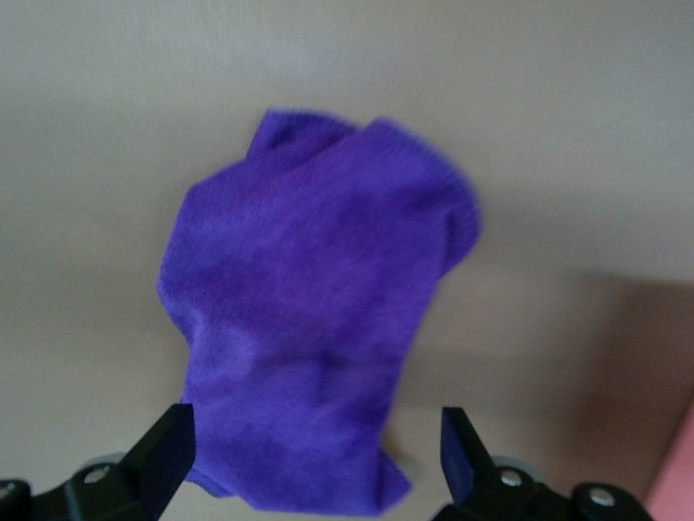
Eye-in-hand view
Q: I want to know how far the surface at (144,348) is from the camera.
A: 242 mm
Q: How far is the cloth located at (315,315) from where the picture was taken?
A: 205 mm
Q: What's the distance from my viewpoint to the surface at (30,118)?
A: 204 mm
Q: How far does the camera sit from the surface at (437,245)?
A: 197 mm
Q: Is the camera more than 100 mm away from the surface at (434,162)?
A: yes
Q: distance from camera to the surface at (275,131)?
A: 195 mm
